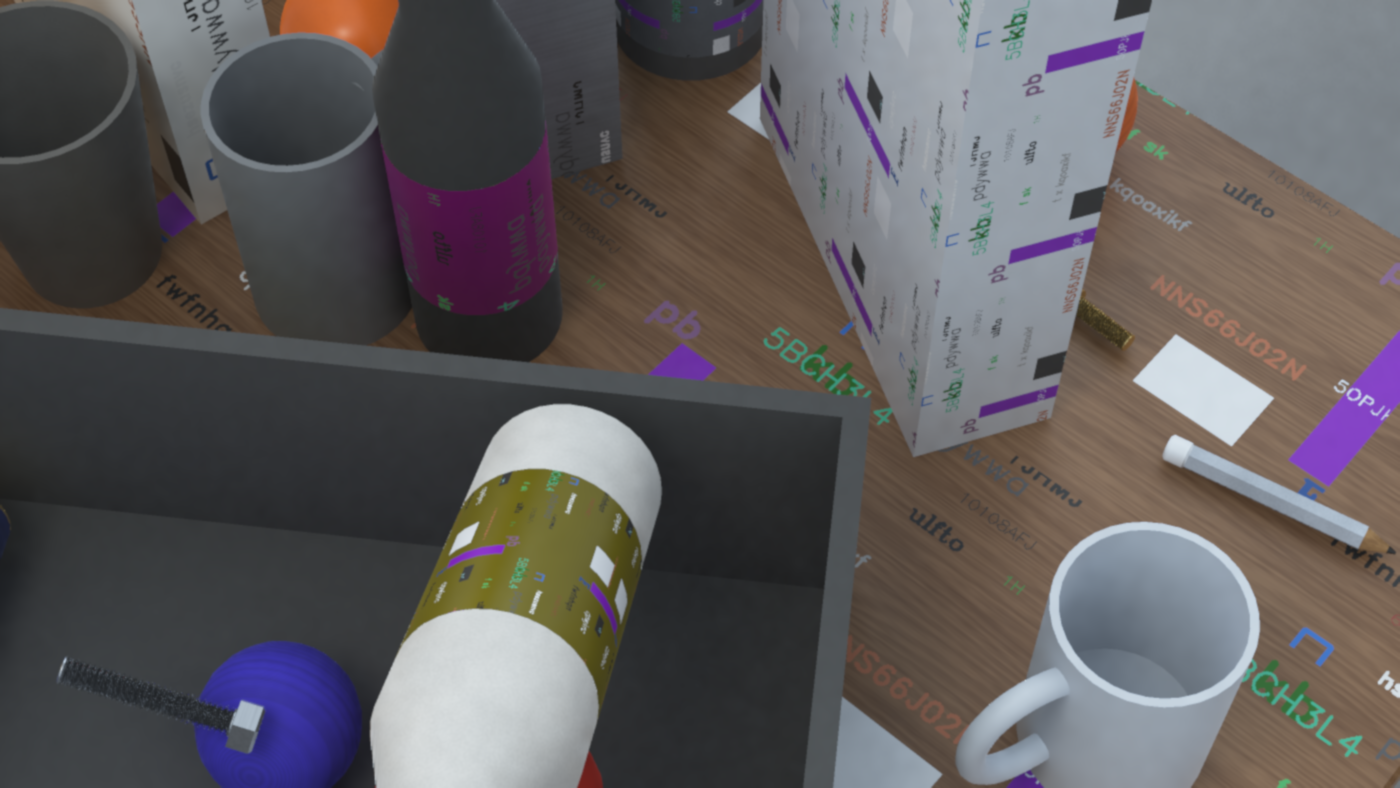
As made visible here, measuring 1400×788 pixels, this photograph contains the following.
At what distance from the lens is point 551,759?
1.903ft

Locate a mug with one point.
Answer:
(313,211)

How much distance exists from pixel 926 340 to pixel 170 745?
30.7 centimetres

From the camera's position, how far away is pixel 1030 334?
798 millimetres

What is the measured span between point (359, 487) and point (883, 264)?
0.211 metres

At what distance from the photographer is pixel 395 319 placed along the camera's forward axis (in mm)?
876

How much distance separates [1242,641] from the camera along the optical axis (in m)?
0.713

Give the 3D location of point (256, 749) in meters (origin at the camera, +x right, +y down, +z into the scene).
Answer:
(-0.147, 0.118, 0.721)

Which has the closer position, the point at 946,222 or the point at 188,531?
the point at 946,222

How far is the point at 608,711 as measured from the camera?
78.2cm

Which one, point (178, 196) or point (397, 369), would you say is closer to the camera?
point (397, 369)

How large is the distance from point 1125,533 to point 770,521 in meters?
0.127

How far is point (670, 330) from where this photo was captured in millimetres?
879

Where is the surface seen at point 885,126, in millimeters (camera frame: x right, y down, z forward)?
(65, -94, 763)

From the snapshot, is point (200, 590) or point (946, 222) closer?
point (946, 222)

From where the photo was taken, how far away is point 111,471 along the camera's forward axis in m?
0.804

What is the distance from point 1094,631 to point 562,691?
0.863ft

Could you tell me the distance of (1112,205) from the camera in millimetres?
915
